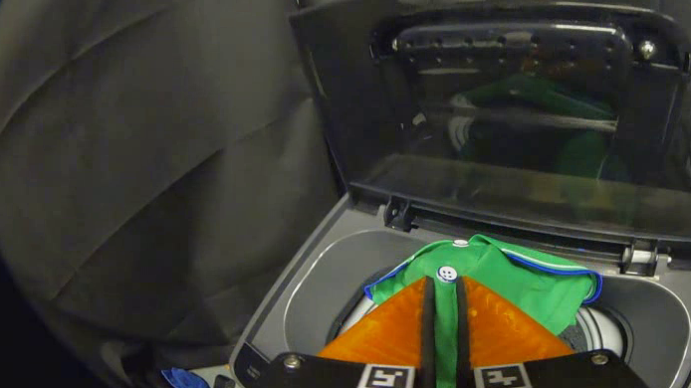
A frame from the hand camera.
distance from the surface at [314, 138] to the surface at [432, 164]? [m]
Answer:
Roughly 0.516 m.
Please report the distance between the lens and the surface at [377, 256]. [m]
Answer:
Depth: 0.341 m.
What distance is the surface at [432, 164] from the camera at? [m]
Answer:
About 0.278 m.
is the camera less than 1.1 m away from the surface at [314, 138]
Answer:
yes
